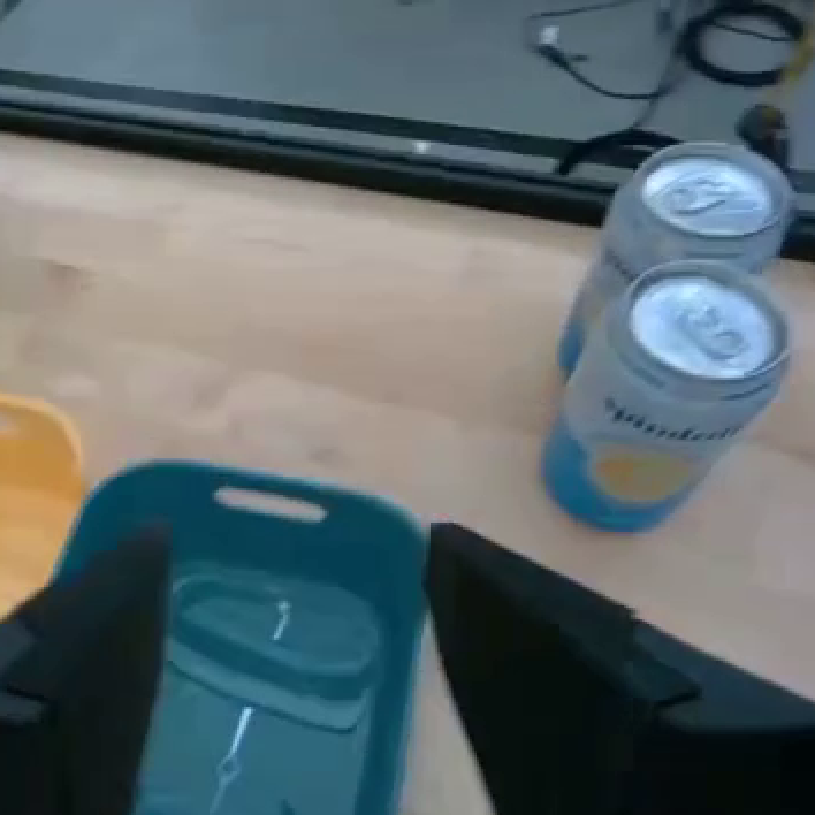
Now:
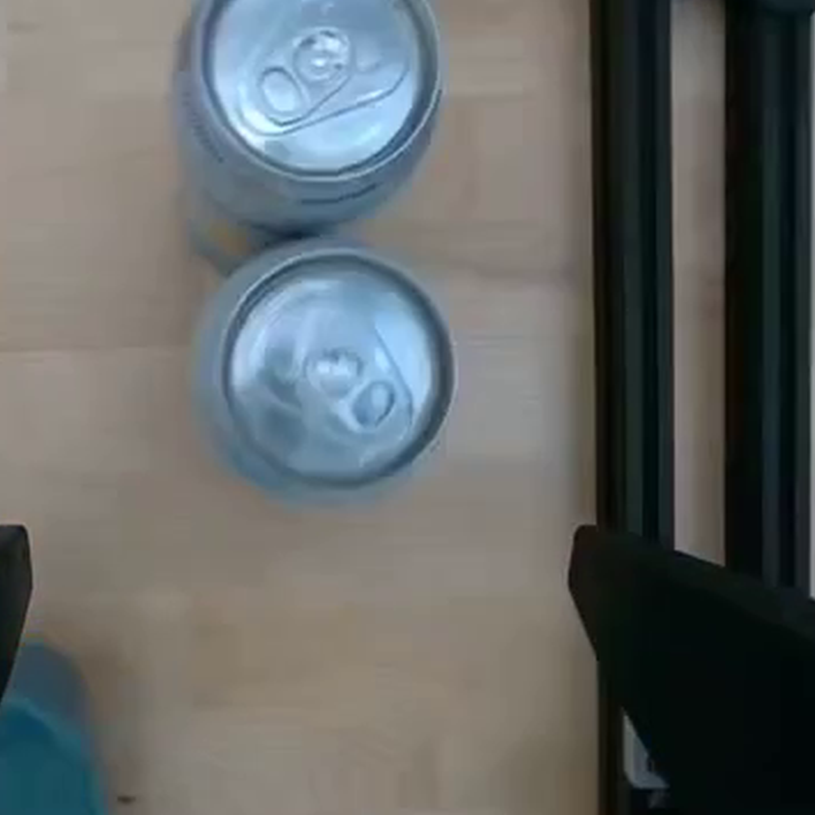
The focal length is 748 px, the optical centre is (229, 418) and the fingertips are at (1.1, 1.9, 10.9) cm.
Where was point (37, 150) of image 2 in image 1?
[467, 312]
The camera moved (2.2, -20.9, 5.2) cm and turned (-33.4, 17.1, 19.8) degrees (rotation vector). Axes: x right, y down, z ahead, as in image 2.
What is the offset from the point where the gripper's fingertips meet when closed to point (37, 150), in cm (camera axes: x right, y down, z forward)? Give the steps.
In image 1: (467, 312)
Lens distortion: small
Corrected for the turn = (467, 312) rotated by (33.4, -17.1, -19.8) degrees = (118, -282)
Parallax in y = -282 - 150 = -432 px
Pixels from centre = -282 - 418 = -700 px
Depth = (focal length * move down - pixels from centre * move ahead) / parallax = (748 * (-20.9) - (-700) * 5.2) / (-432) = (-15633.2 - (-3640)) / (-432) = -11993.2 / (-432) = 27.8 cm
Right of the camera = (x - centre x) * depth / focal length = (37 - 229) * 27.8 / 748 = -7.1 cm
Down from the camera = (y - centre y) * depth / focal length = (150 - 418) * 27.8 / 748 = -10.0 cm
Offset = (right, down, depth) - fingertips = (-7.1, -10.0, 27.8) - (1.1, 1.9, 10.9) = (-8.2, -11.9, 16.9) cm
Between the fingers? no
